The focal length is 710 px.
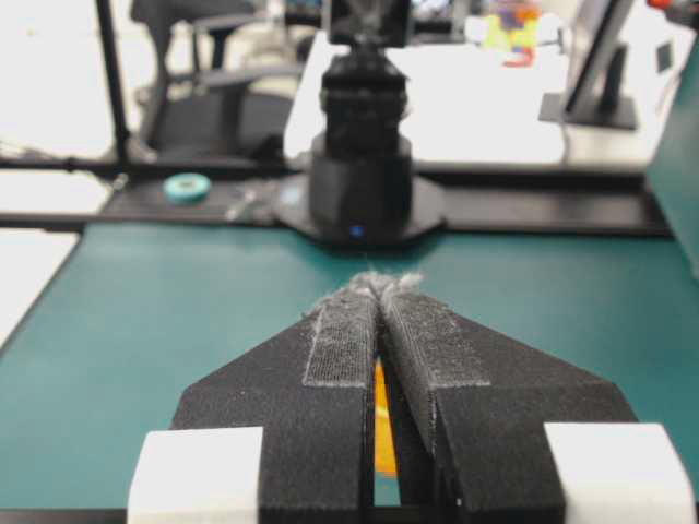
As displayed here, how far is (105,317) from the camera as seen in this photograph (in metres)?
0.59

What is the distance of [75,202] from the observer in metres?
0.80

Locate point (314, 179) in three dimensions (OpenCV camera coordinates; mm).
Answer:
(-33, -98, 750)

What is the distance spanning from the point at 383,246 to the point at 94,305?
0.28 metres

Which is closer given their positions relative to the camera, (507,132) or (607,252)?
(607,252)

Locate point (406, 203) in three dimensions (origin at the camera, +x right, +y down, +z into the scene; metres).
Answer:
(0.065, -0.073, 0.750)

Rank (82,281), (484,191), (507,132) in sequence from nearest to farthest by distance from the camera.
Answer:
1. (82,281)
2. (484,191)
3. (507,132)

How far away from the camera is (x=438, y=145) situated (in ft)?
3.10

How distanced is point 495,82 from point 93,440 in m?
0.98

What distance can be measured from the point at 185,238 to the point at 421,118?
0.46 meters

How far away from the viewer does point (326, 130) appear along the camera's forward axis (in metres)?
0.74

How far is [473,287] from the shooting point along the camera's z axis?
63.4 centimetres

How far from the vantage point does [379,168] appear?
717mm

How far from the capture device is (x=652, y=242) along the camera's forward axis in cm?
73.8

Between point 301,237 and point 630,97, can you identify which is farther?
point 630,97

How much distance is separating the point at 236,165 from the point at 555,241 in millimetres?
398

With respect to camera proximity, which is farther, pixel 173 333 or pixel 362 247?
pixel 362 247

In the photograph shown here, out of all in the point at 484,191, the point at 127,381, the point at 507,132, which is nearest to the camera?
the point at 127,381

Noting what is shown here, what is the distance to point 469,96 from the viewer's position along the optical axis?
1.15 m

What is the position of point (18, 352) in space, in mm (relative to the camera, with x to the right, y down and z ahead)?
(-254, 62, 551)

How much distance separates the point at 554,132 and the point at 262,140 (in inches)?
23.40

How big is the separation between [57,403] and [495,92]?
2.966ft

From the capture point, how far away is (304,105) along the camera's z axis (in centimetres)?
105.3
